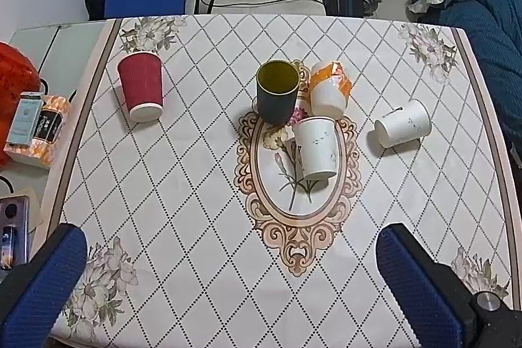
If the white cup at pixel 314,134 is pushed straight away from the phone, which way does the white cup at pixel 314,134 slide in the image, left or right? right
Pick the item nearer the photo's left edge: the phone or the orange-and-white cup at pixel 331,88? the phone
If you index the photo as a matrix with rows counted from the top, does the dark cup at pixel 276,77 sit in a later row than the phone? no
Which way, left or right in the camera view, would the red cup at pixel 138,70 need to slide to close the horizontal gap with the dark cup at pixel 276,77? right
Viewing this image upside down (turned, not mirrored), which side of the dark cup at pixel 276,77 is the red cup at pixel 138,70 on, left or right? right
